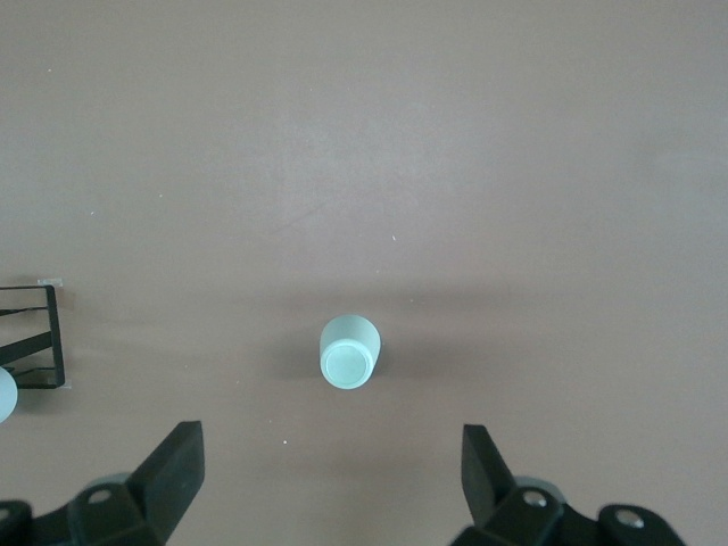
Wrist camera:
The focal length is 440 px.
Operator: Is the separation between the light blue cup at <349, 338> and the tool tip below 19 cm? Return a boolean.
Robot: False
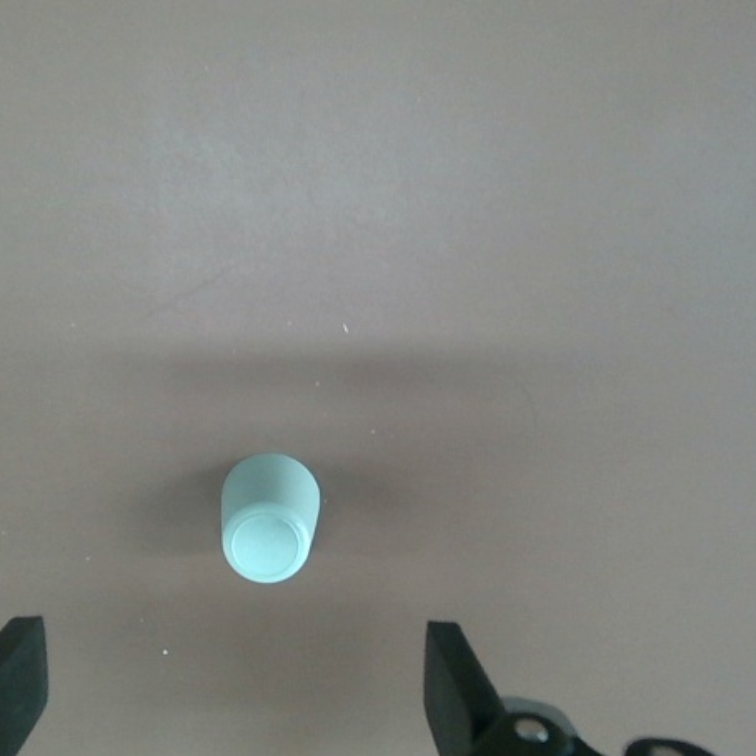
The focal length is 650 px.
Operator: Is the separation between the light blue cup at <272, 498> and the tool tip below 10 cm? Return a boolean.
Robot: False
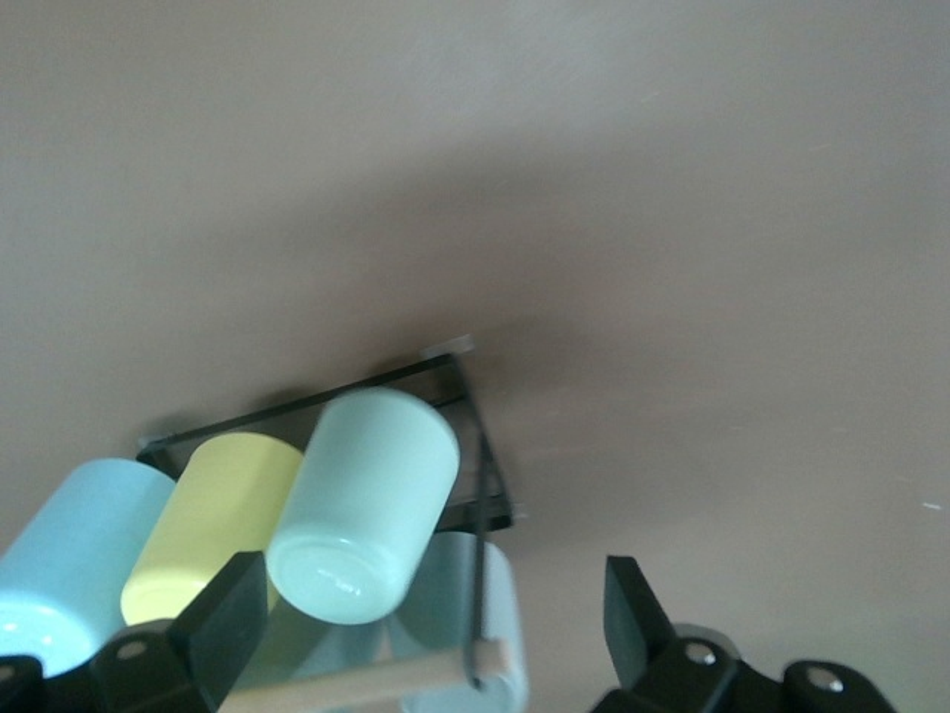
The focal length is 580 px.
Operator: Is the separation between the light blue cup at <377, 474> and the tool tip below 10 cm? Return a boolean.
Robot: True
